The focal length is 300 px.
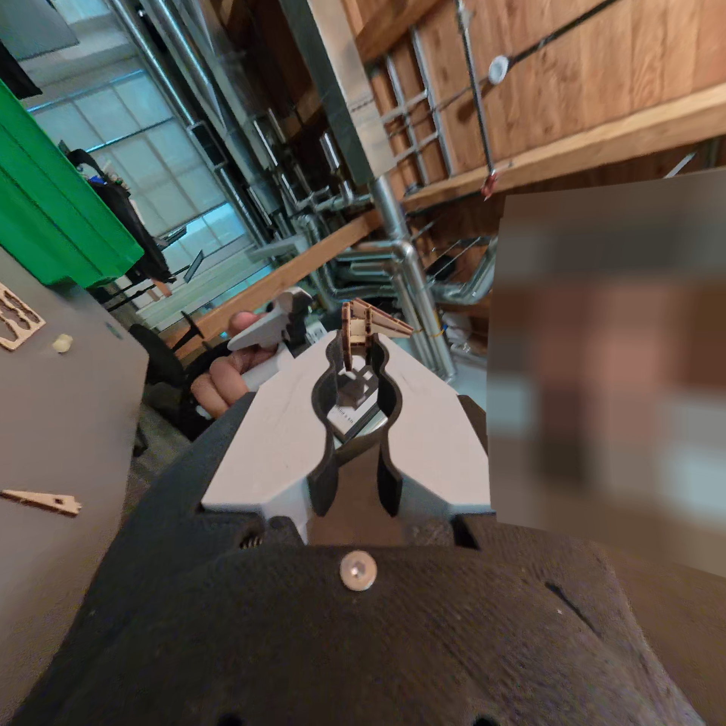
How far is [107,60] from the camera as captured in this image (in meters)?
4.449

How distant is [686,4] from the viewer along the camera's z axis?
1457 millimetres

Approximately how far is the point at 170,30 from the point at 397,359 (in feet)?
19.175

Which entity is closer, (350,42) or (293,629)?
(293,629)

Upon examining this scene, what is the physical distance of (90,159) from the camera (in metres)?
1.217

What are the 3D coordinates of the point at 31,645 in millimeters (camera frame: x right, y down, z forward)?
(-105, 89, 96)

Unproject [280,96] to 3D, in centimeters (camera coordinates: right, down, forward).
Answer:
(-102.0, -328.4, 376.0)

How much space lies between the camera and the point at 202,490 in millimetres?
66

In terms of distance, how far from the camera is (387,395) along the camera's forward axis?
0.105 m

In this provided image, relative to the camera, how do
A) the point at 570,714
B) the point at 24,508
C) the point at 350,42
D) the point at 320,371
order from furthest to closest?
the point at 350,42 > the point at 24,508 > the point at 320,371 > the point at 570,714

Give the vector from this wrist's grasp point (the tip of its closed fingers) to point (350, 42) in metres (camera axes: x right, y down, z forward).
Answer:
(-0.092, -2.317, 2.064)

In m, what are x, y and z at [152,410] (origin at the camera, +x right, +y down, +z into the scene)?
(-0.243, 0.055, 0.352)

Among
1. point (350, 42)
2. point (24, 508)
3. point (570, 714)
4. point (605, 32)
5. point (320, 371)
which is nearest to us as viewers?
point (570, 714)

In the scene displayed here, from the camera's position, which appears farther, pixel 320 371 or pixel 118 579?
pixel 320 371

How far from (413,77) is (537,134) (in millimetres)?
1233

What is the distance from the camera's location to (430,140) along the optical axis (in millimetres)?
2864

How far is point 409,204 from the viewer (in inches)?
119.91

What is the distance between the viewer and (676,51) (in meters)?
1.561

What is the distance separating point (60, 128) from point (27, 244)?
6.995 meters

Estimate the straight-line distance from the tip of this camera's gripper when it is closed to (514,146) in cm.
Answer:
305.3

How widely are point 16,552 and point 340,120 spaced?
303.1cm

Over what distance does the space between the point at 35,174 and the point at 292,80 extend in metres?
4.412

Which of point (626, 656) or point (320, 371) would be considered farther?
point (320, 371)

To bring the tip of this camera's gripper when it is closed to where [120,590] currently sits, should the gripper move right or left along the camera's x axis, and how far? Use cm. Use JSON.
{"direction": "left", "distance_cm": 4.0}

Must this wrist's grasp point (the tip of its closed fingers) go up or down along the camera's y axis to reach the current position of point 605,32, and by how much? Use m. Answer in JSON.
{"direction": "up", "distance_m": 1.832}

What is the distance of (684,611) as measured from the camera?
0.574ft

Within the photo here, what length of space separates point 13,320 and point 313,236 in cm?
414.7
